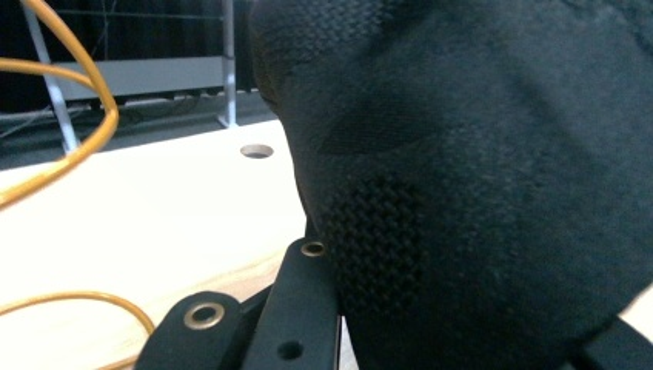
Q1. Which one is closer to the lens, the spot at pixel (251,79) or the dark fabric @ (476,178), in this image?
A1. The dark fabric @ (476,178)

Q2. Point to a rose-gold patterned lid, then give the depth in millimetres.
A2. Not in this picture

